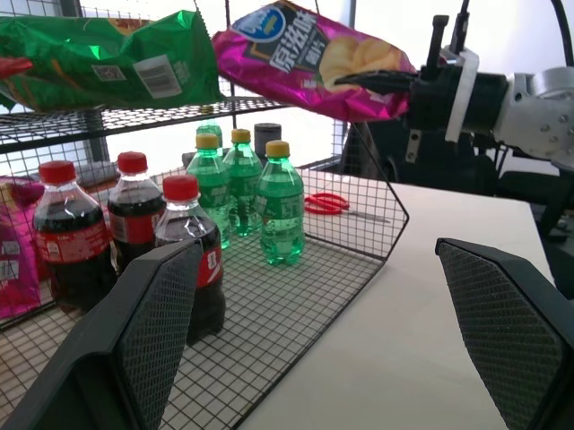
- Which is the more faraway one, the spot at (x=122, y=165) or the spot at (x=562, y=130)? Answer in a sentence.
- The more distant is the spot at (x=122, y=165).
- Which is the more faraway one, the spot at (x=346, y=290) or the spot at (x=81, y=336)? Answer in a sentence.
- The more distant is the spot at (x=346, y=290).
- Which is the more faraway one, the spot at (x=367, y=337) or the spot at (x=396, y=399)? Answer in a sentence.
- The more distant is the spot at (x=367, y=337).
- What's the depth to the spot at (x=280, y=305)? I need it in mm. Tell me briefly.
- 387 mm from the camera.
- How long would a straight line from the spot at (x=122, y=165) to the spot at (x=396, y=399) be? I need it in mm. Tell me briefly.
- 329 mm
